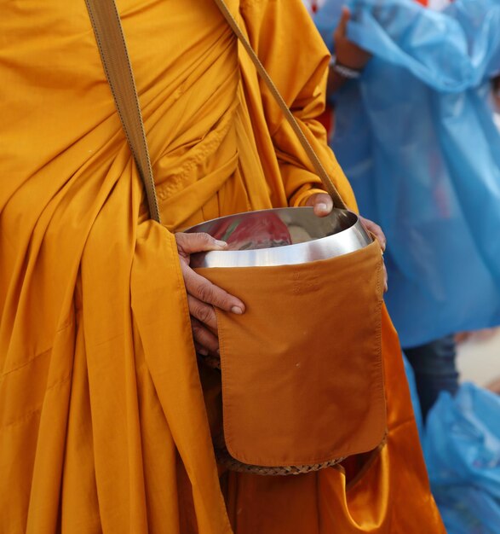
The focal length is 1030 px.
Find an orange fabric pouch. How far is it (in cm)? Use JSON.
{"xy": [302, 360], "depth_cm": 109.1}
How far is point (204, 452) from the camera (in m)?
1.127
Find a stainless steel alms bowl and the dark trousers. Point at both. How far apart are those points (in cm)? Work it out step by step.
Stainless steel alms bowl: pixel (281, 238), depth ≈ 125.5 cm
Dark trousers: pixel (433, 370), depth ≈ 191.4 cm
Offset across the image ≈ 37.8 cm
Depth offset = 191.4 - 125.5 = 65.9 cm
Distance = sqrt(offset across the image^2 + depth offset^2) = sqrt(37.8^2 + 65.9^2) = 76.0 cm
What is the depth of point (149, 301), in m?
1.109
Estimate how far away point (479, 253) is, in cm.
173.7
